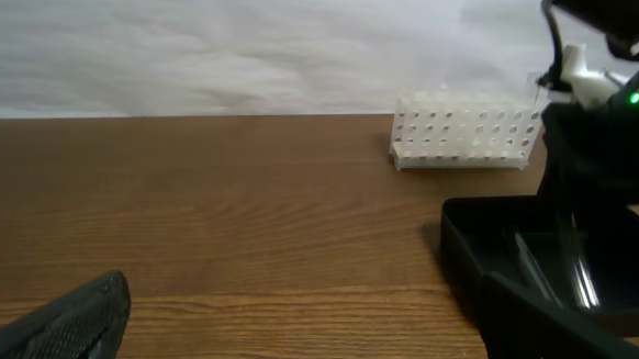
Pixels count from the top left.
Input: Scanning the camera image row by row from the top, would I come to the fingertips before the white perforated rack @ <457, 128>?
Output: No.
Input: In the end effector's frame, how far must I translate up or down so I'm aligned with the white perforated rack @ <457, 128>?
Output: Down by 0.089 meters.
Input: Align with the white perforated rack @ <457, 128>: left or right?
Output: Right.
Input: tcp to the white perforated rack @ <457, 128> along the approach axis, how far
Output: Approximately 0.363 meters.
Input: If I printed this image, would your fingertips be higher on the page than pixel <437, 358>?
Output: Yes.
